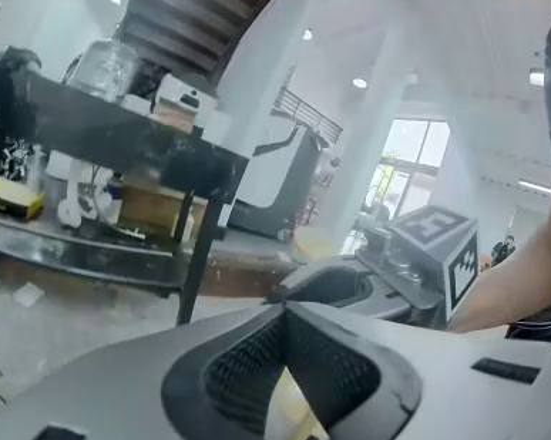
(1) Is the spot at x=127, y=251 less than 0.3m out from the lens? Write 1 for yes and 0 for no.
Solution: 0
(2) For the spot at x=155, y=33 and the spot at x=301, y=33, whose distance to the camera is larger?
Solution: The spot at x=155, y=33.
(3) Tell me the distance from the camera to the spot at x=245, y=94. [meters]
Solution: 1.38m.
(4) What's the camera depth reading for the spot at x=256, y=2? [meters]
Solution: 1.42m.
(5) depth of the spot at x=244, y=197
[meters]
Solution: 1.61m.
